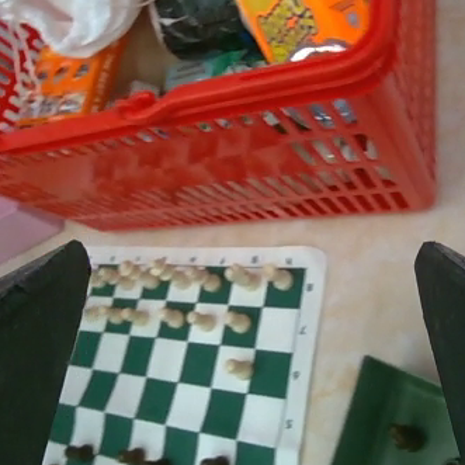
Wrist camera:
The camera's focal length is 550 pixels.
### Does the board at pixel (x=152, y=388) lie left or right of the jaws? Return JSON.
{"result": "left"}

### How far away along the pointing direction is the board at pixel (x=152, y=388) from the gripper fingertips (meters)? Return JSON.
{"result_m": 0.097}

